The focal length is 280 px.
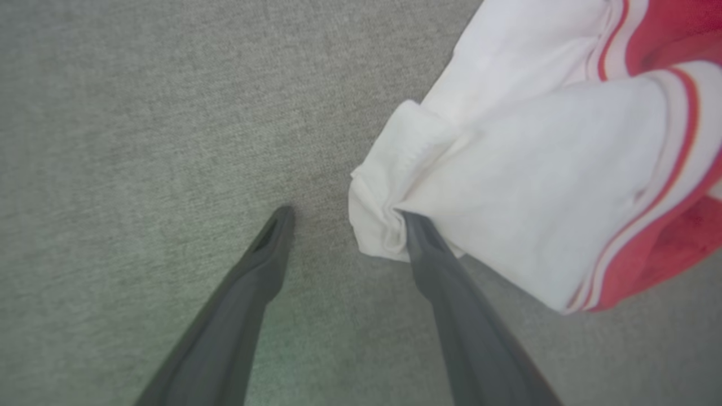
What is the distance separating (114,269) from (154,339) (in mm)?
28

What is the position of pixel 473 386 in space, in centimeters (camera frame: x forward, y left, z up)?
(5.5, -2.3, -3.9)

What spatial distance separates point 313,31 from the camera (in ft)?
0.360

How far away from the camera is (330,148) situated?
0.340 feet

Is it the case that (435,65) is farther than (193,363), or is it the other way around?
(435,65)

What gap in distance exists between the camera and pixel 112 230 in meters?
0.095

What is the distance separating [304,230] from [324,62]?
2.61 inches

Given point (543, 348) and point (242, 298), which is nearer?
point (242, 298)

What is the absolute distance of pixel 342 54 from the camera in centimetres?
10.9

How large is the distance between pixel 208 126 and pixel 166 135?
0.016 meters

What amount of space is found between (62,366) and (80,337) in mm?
13

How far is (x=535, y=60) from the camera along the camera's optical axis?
0.355 feet

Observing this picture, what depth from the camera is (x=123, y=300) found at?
0.305 ft

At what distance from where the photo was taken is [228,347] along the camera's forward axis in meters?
0.060

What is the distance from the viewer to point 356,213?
0.101 meters

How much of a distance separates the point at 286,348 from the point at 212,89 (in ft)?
0.327

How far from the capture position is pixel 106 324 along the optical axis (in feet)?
0.301

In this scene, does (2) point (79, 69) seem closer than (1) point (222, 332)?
No

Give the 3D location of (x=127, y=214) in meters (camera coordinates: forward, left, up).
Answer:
(0.096, 0.083, -0.007)

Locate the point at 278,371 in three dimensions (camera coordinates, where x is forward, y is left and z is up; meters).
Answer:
(0.096, 0.029, -0.062)
